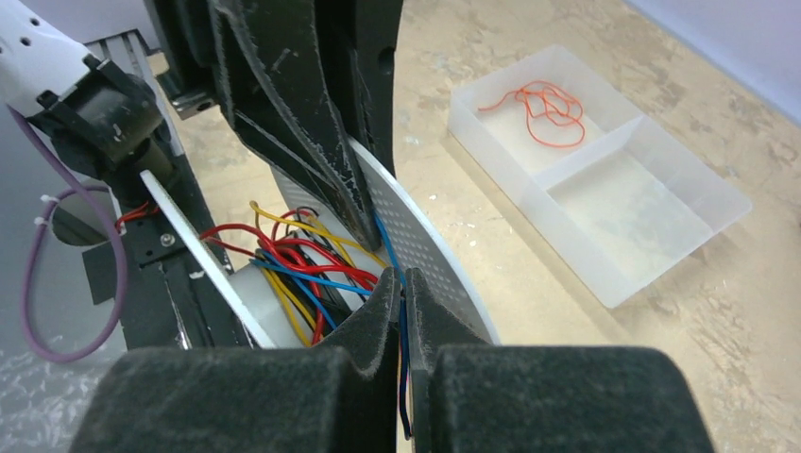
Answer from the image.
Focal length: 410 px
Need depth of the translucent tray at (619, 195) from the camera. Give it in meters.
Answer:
0.470 m
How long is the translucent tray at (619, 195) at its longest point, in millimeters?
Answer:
295 mm
